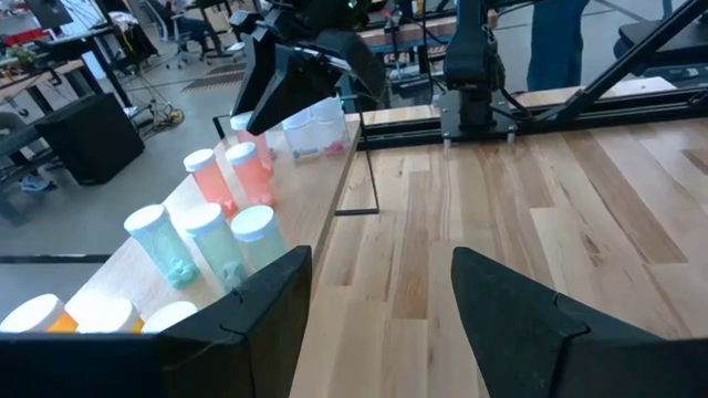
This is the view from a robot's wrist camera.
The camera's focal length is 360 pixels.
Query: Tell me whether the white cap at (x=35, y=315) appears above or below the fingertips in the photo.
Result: The white cap at (x=35, y=315) appears below the fingertips in the photo.
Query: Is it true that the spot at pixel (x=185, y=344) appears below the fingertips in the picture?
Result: Yep.
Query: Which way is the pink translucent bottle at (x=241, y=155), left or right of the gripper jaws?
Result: My answer: left.
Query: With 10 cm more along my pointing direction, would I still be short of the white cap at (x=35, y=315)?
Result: Nope.
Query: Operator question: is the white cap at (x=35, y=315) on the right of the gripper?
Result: Nope.
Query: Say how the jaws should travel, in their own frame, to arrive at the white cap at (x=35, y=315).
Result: Move the gripper 17.9 cm left, 6.5 cm down and 5.8 cm forward.
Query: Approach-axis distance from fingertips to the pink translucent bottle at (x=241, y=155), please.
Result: Roughly 20.2 cm.
